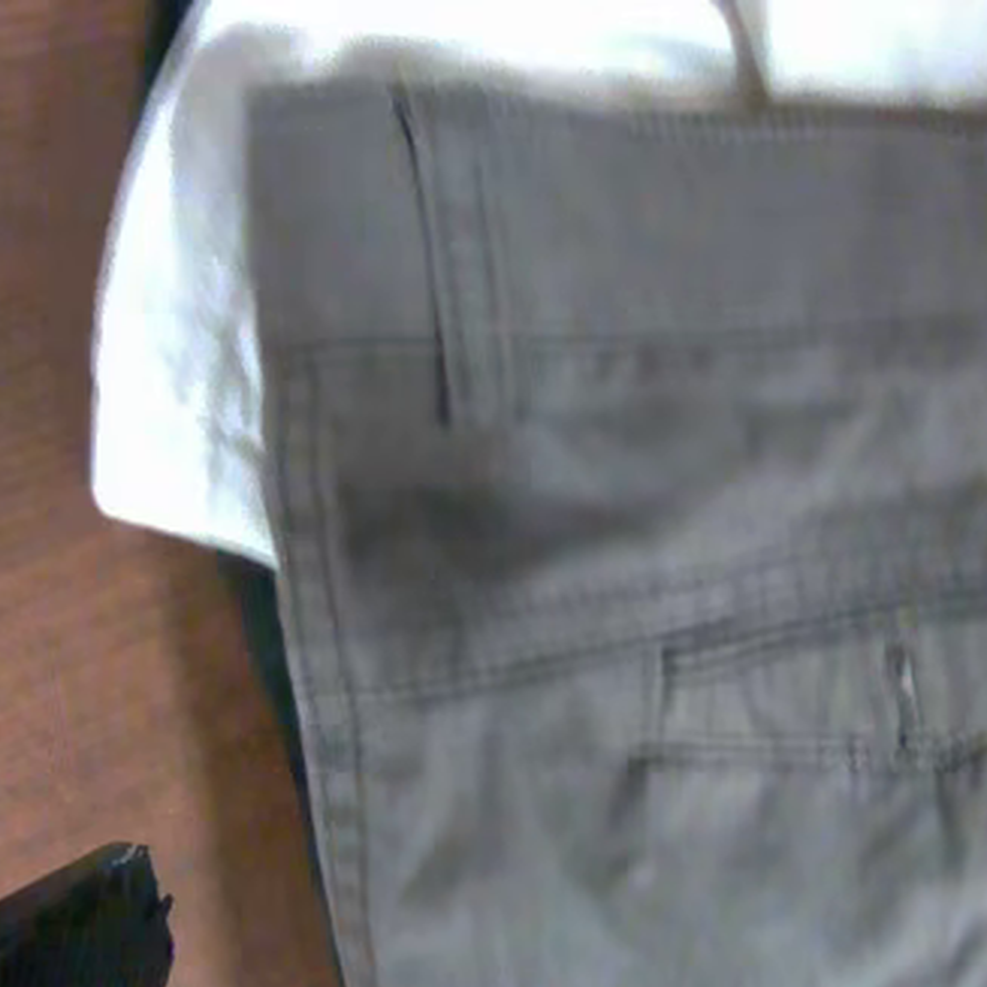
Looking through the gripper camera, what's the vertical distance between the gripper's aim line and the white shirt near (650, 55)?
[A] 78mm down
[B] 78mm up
[B]
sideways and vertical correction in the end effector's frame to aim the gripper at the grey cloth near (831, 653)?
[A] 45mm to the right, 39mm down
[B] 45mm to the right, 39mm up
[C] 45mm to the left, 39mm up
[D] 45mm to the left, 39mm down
[A]
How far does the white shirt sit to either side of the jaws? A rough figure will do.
5mm to the right
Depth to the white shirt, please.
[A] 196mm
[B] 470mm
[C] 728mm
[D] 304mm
[A]
